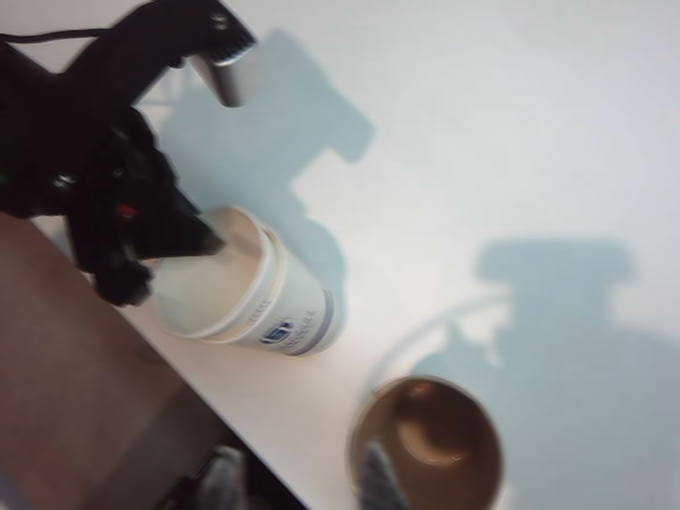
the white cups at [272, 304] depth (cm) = 26
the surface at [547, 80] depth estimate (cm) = 35
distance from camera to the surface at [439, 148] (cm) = 36
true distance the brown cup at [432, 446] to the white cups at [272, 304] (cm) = 15
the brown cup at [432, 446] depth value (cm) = 33
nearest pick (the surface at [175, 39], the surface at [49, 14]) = surface at [175, 39]
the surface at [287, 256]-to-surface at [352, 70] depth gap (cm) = 10
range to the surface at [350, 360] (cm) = 36
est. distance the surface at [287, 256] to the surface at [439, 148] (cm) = 15
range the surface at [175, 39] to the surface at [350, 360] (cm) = 23
